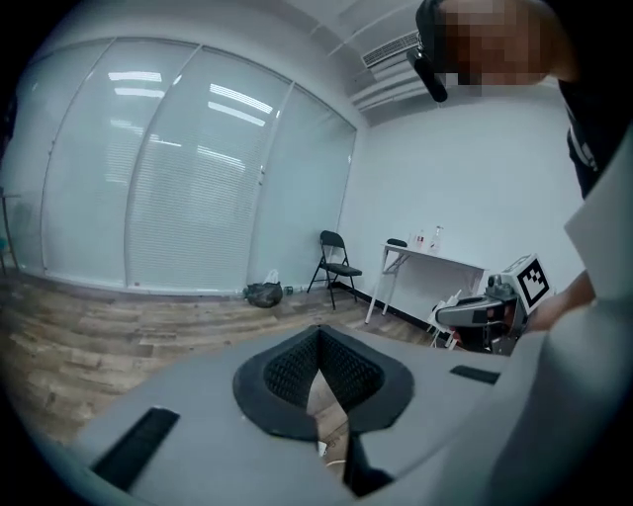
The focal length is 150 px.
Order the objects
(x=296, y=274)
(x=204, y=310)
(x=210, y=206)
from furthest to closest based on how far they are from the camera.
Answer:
1. (x=296, y=274)
2. (x=210, y=206)
3. (x=204, y=310)

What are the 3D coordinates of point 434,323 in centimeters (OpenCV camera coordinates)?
(18.9, 11.7, 19.1)

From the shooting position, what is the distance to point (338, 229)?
2.02 m

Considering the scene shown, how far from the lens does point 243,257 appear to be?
1344 millimetres

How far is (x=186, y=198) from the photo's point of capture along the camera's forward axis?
942 mm

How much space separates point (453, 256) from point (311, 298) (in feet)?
5.09

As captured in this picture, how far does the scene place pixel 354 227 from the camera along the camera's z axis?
2.06m

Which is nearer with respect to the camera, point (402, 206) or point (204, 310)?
point (204, 310)

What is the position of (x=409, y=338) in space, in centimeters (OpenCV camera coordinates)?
(83.6, 78.7, 111.1)

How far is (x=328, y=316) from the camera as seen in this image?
1337 millimetres

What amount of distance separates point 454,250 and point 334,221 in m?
1.41

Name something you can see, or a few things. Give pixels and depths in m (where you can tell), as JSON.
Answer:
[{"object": "black folding chair", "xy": [336, 260]}, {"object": "dark bag", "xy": [264, 294], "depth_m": 1.274}, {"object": "white table", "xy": [453, 260], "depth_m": 0.735}]

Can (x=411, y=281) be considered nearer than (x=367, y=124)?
Yes

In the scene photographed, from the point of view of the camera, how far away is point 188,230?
100.5 centimetres

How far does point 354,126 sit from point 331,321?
8.423 feet

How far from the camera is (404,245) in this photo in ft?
3.77

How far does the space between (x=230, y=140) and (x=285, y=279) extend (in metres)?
1.51

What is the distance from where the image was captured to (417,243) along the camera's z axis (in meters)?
1.41
